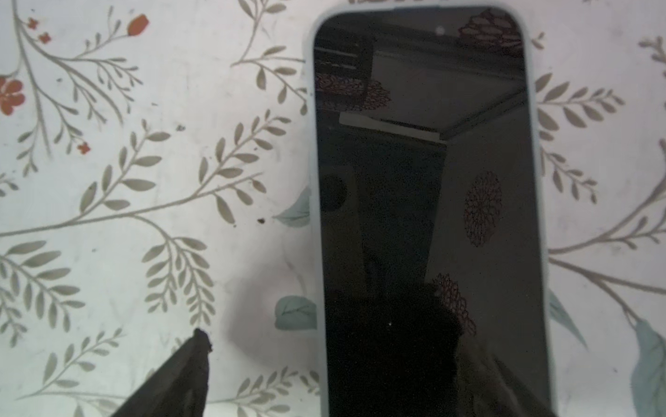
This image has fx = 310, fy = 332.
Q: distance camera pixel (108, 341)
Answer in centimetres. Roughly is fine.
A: 11 cm
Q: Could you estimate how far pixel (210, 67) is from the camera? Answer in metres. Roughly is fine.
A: 0.11 m
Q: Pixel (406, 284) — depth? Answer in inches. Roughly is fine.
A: 4 in
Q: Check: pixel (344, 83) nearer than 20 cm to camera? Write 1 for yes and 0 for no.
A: 1
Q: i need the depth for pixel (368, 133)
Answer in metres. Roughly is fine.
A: 0.11 m
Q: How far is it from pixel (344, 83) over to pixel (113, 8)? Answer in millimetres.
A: 91 mm
